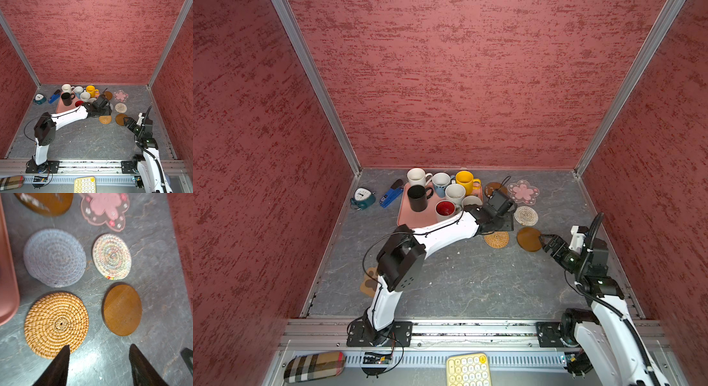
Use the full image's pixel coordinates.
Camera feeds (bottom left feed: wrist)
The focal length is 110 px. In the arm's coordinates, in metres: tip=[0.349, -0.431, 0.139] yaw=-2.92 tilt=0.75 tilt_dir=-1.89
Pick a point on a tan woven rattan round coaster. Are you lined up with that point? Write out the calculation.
Tan woven rattan round coaster: at (56, 325)
Spot straight below the gripper: (69, 328)
Error right in the image ≈ -0.023 m
Error up in the image ≈ 0.006 m
Image right, in the arm's axes = (cos(yaw), sin(yaw)) = (cos(-2.92), sin(-2.92)) = (-0.976, -0.220)
Image up, in the arm's axes = (-sin(yaw), cos(yaw)) = (0.220, -0.976)
Move = error right × image right + error up × image up = -0.023 × (-0.976, -0.220) + 0.006 × (0.220, -0.976) = (0.024, -0.001) m
Goal = tip + move = (0.349, -0.431) + (0.024, -0.001) = (0.373, -0.432) m
Distance to move = √(0.024² + (-0.001)²) = 0.024 m
Lined up (within 0.02 m)? 0.024 ≥ 0.02, so no
